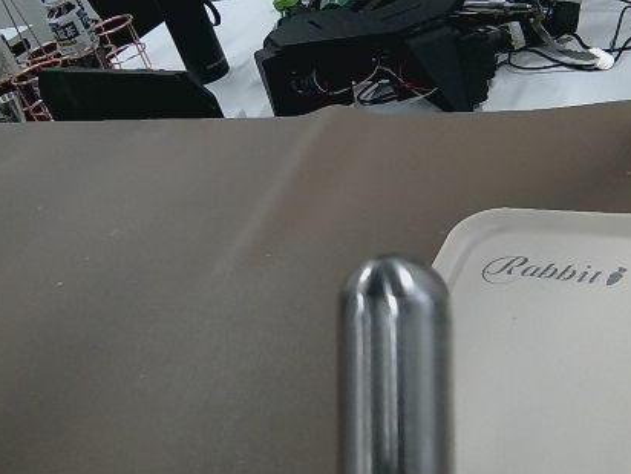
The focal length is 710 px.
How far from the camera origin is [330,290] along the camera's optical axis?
505mm

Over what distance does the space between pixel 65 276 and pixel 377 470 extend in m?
0.58

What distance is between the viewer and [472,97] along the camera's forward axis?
825 mm

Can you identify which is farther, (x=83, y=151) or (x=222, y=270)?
(x=83, y=151)

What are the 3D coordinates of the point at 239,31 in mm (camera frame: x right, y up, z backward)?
(-150, 405, -1379)

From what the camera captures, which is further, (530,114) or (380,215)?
(530,114)

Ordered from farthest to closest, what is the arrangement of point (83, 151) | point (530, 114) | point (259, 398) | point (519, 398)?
point (83, 151), point (530, 114), point (259, 398), point (519, 398)

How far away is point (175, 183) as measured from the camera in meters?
0.71

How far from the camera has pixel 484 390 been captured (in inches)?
15.51

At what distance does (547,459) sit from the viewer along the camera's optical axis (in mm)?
350

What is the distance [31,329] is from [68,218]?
0.17 m

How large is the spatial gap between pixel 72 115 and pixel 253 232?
1.846 feet

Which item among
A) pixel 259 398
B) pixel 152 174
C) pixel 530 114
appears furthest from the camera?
pixel 152 174

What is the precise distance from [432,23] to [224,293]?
0.42m

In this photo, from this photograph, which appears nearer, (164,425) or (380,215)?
(164,425)

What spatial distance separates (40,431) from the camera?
0.49 meters

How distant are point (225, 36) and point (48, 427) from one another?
103.1cm

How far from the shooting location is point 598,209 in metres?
0.48

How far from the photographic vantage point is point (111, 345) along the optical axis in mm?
539

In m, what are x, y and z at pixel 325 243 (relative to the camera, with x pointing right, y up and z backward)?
(0.008, -0.005, -0.552)

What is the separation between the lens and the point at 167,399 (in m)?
0.47

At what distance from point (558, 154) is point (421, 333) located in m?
0.47

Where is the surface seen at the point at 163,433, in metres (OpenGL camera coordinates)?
(-0.094, -0.121, -0.451)
